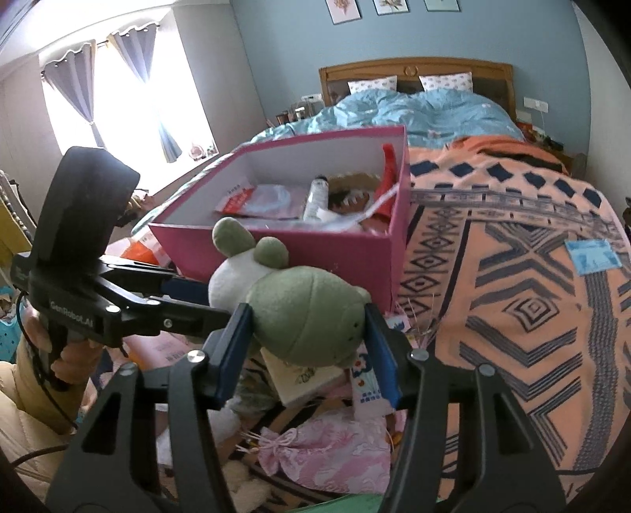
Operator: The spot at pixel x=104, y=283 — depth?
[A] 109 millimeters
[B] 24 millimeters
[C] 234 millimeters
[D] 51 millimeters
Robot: [A] 109 millimeters
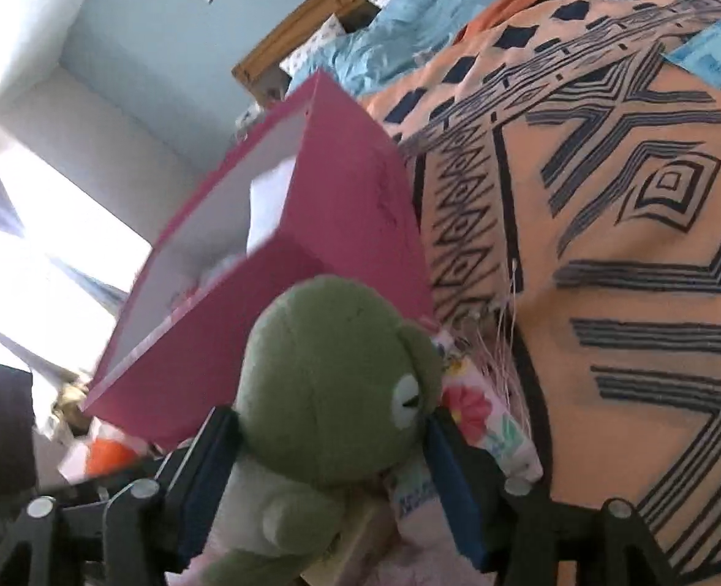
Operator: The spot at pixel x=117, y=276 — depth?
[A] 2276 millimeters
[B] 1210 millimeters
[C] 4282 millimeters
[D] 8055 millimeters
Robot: [A] 2276 millimeters
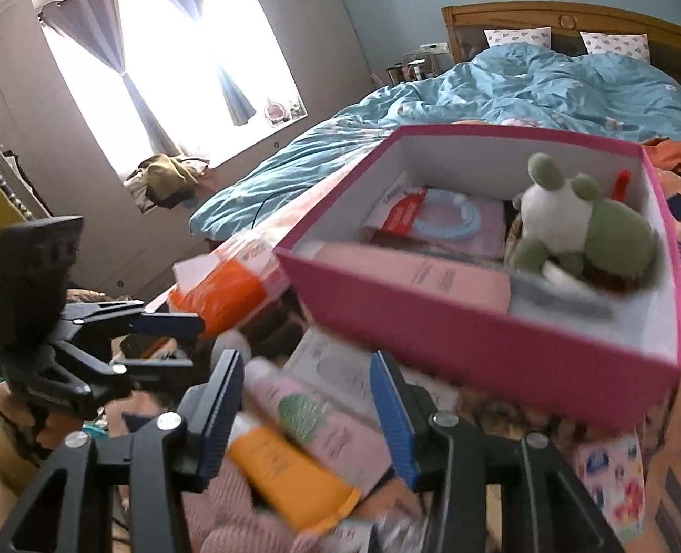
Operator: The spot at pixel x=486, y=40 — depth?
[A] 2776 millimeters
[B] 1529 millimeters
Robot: [B] 1529 millimeters
